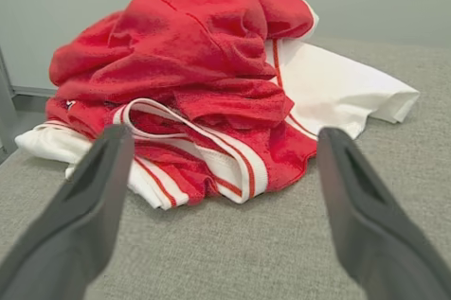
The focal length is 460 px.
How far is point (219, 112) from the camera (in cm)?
28.4
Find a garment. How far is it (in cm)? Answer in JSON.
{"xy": [195, 68], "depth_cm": 28.0}
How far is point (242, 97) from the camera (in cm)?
30.3
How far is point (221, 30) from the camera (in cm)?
28.7
